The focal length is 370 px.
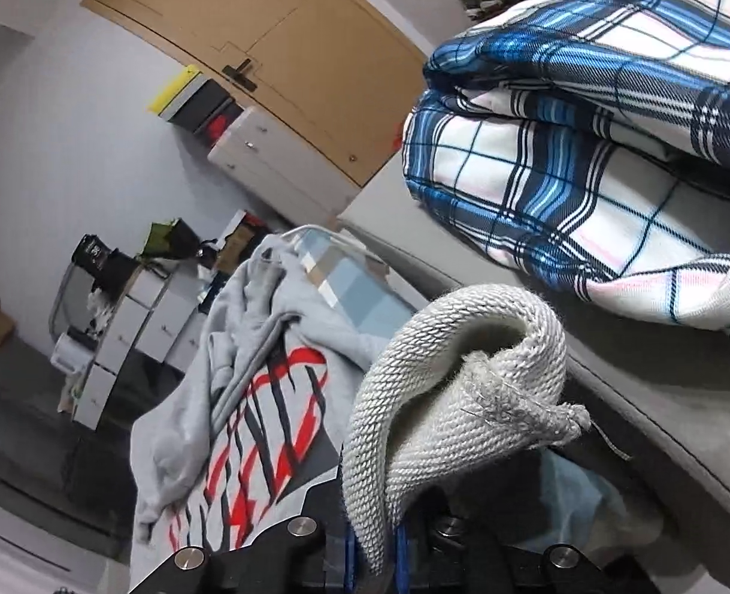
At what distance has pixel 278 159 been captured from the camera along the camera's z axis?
1324 mm

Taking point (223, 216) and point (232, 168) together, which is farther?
point (223, 216)

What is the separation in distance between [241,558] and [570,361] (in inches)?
4.13

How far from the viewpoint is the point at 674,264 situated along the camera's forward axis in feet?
0.224

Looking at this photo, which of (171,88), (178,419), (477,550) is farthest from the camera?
(171,88)

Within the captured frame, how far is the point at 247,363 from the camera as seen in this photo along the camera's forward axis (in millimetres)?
366

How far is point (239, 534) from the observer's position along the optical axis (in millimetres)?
229

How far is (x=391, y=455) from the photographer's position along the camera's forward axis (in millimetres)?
77

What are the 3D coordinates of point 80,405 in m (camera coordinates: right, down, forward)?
(-1.364, 0.443, 1.313)

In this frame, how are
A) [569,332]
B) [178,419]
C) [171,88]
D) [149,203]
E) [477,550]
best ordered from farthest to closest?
[149,203] > [171,88] > [178,419] > [569,332] > [477,550]

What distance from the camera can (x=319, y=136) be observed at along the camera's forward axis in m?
1.747

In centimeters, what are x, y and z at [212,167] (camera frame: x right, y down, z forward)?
(-74.2, -66.2, 164.0)

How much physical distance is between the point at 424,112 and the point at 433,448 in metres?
0.176

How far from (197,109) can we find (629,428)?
1598mm

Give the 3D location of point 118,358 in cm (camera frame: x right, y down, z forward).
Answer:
(-108.4, 22.1, 134.4)

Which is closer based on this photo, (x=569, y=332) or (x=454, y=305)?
(x=454, y=305)

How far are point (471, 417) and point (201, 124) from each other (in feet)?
5.133

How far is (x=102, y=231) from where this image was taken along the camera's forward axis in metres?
1.529

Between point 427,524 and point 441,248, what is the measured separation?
0.430 ft

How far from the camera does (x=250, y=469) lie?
27.2 cm

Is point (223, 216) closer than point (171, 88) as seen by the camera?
No

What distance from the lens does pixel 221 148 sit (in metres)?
1.233

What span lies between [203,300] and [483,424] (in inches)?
50.55
